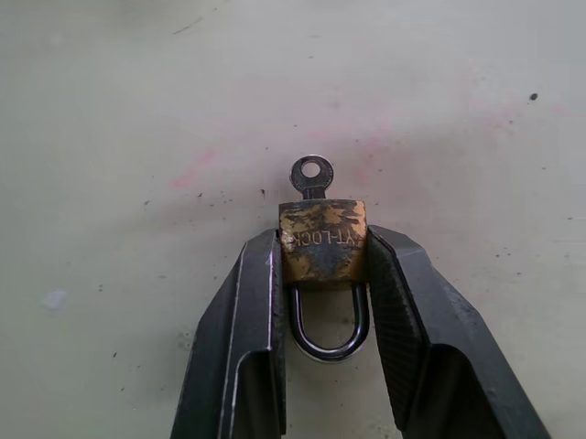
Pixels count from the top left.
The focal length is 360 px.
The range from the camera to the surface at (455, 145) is 12.5 cm.
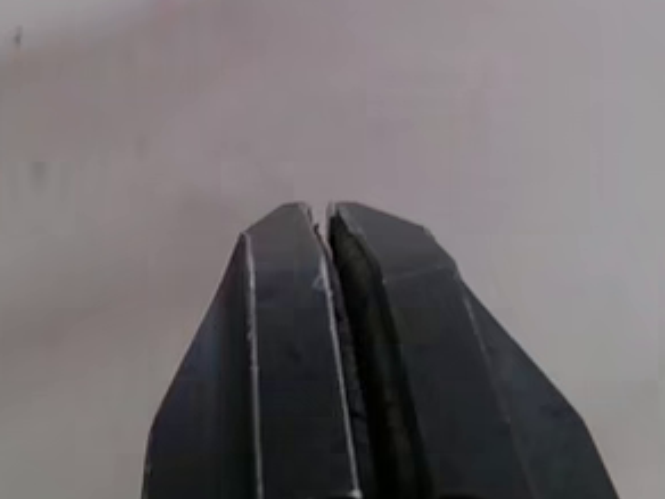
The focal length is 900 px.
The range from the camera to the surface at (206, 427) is 6.5 cm.
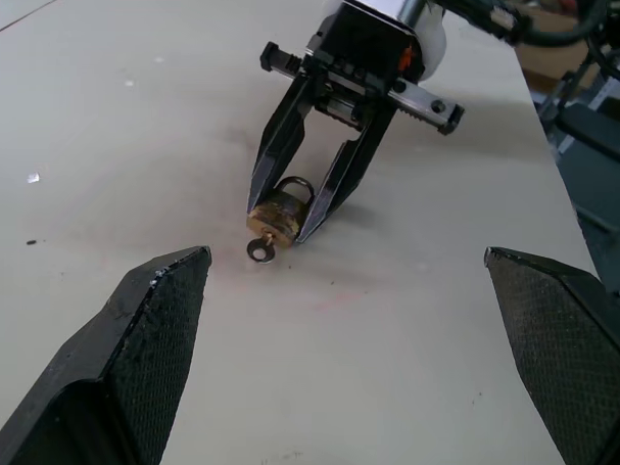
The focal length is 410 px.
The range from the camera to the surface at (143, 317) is 6.5 cm.
